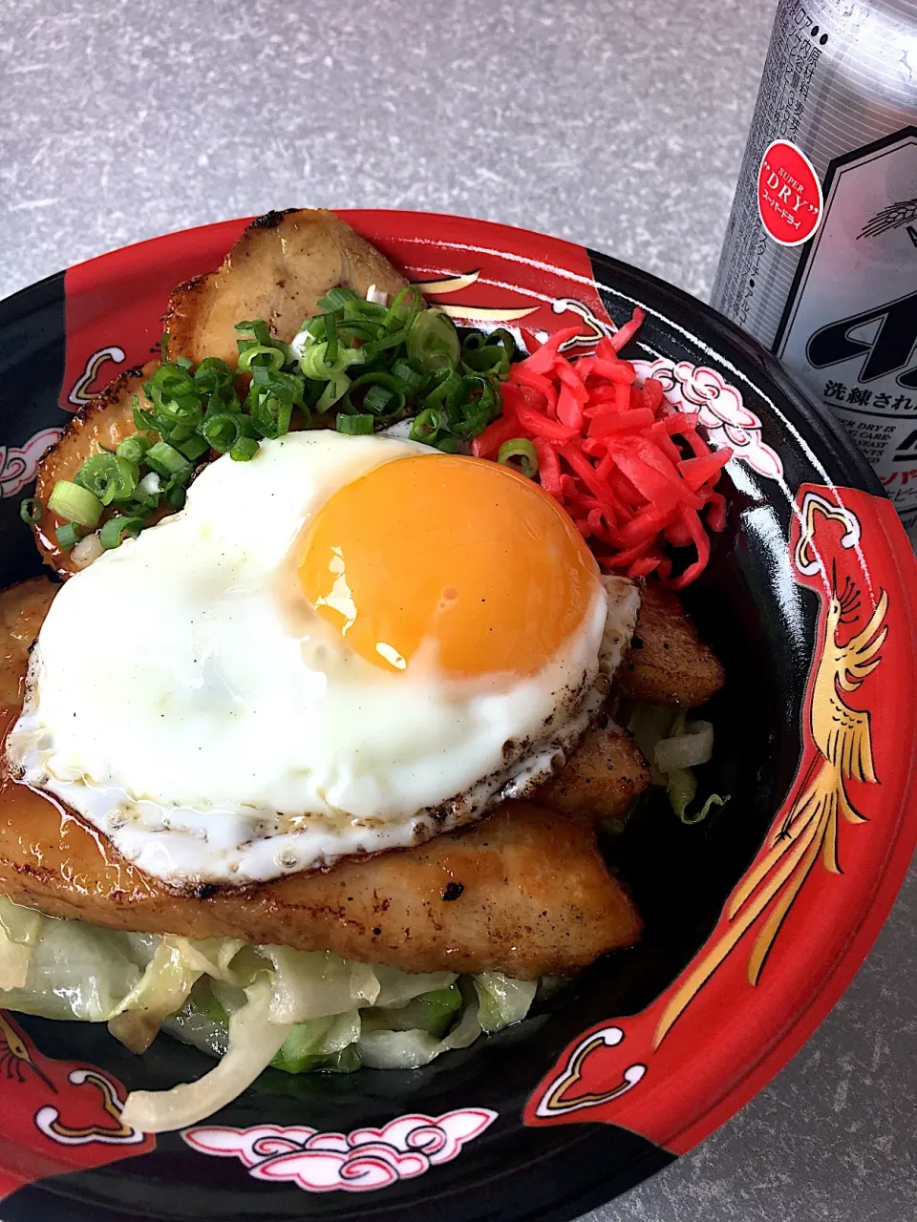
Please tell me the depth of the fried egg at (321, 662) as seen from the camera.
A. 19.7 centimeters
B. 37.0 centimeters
A
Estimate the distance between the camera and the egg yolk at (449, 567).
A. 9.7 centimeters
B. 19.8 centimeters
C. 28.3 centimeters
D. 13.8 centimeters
B
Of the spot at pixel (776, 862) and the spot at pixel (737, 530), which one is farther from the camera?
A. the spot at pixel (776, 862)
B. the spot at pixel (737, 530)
B
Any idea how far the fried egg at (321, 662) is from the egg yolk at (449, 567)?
2.3 centimeters.
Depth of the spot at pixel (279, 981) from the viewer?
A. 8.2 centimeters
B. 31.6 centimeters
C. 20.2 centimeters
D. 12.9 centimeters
C
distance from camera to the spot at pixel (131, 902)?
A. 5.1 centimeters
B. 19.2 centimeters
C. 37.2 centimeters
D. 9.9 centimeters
B
